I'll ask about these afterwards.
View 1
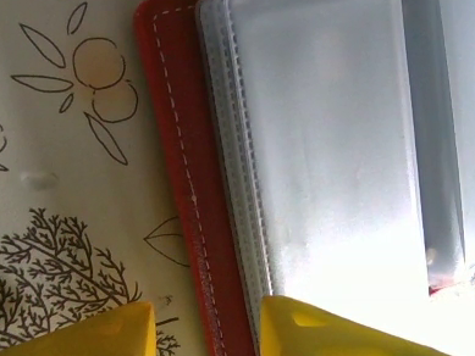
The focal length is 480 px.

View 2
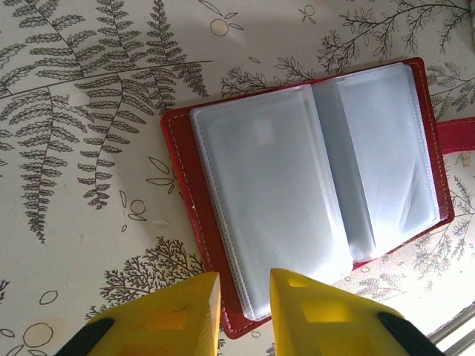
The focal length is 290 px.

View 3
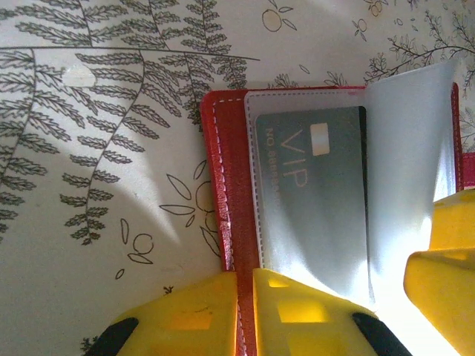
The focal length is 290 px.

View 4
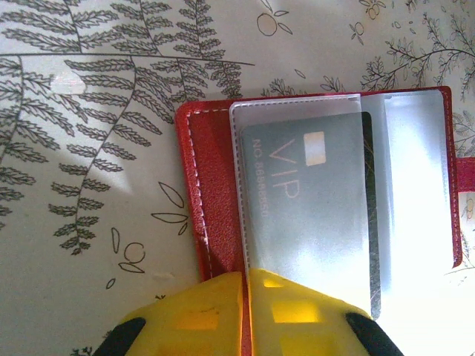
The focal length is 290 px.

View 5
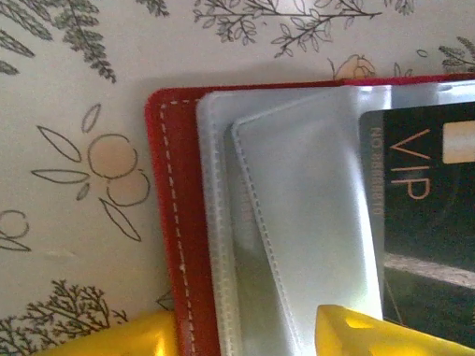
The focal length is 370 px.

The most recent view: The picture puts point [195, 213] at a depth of 88 millimeters.
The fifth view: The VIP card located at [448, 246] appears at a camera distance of 103 millimeters.
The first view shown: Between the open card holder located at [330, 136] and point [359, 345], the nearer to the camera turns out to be point [359, 345].
